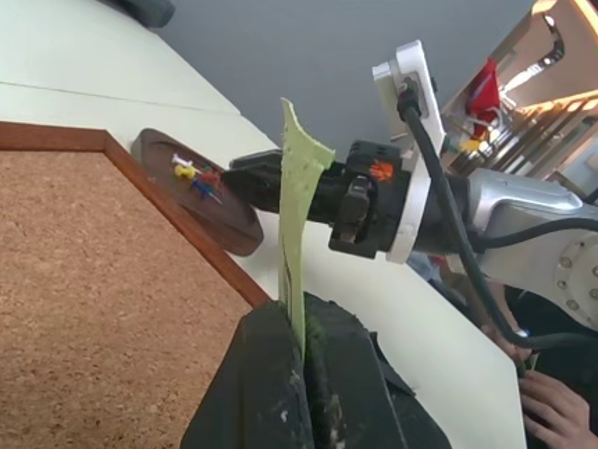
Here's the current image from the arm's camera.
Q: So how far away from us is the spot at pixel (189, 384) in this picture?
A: 19 centimeters, roughly.
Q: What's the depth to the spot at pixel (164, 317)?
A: It's roughly 21 centimeters from the lens.
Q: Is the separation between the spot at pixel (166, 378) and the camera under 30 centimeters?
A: Yes.
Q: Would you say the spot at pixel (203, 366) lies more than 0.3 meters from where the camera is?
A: No.
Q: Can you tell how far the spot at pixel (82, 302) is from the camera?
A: Roughly 18 centimeters from the viewpoint.
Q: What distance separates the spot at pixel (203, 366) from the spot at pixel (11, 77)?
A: Looks like 22 centimeters.
